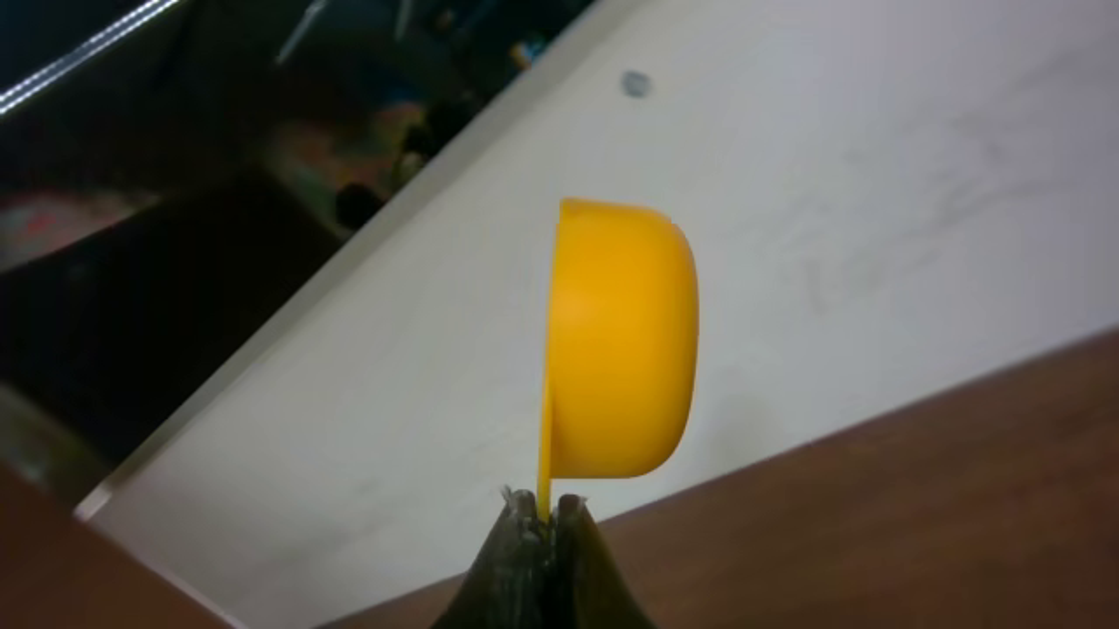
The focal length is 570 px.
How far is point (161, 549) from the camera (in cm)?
89.3
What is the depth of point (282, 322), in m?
0.59
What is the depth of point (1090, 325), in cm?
39.2
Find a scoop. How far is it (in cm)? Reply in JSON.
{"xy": [623, 303], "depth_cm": 9.6}
